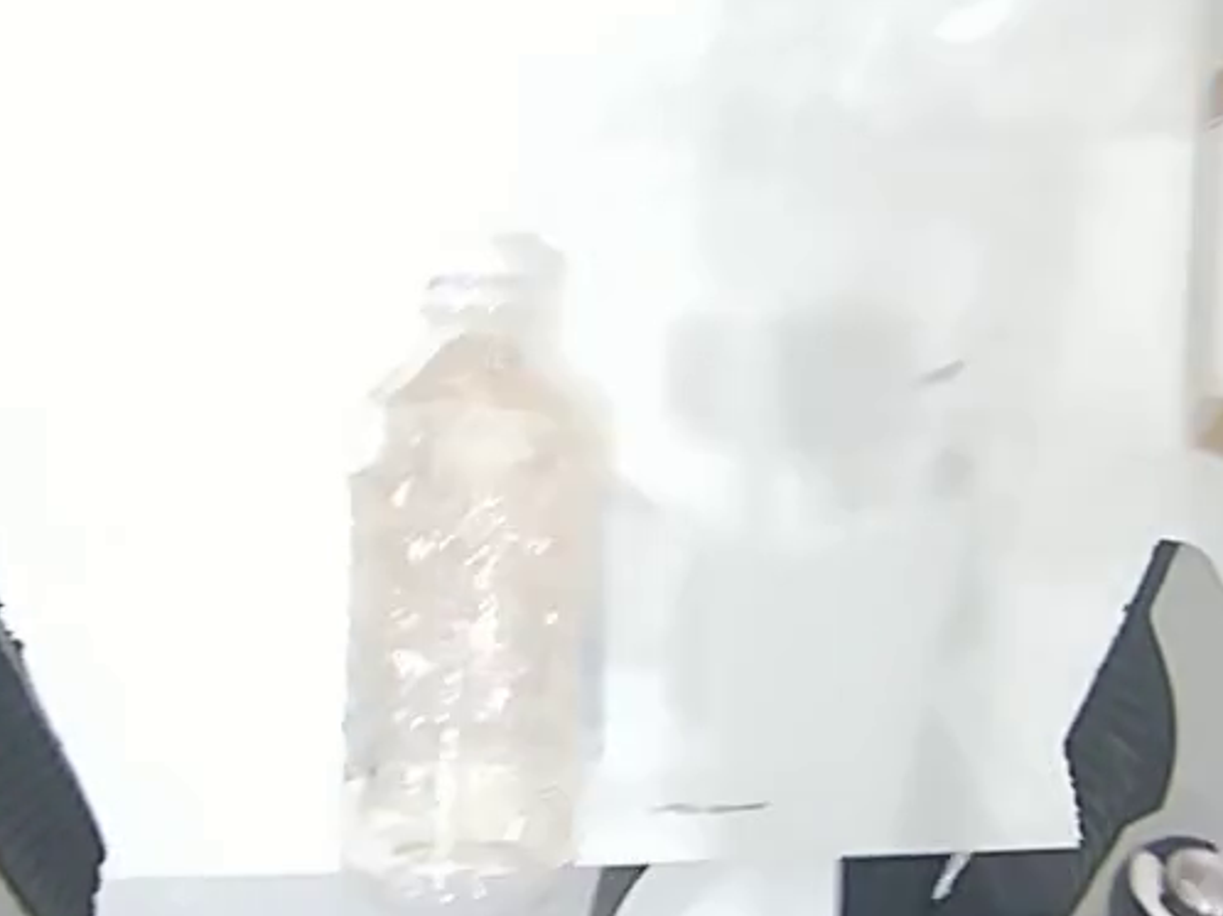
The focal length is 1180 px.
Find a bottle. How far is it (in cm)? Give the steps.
Position in the image: (467, 593)
Edge pixels: (467, 900), (487, 249)
Size in pixels = sqrt((487 - 467)^2 + (900 - 249)^2) = 651 px
Actual size: about 17.7 cm
Depth = focal length * actual size / size in pixels = 1180 * 17.7 / 651 = 32.1 cm
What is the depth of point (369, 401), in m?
0.342
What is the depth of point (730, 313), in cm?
33.5
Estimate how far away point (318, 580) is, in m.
0.353
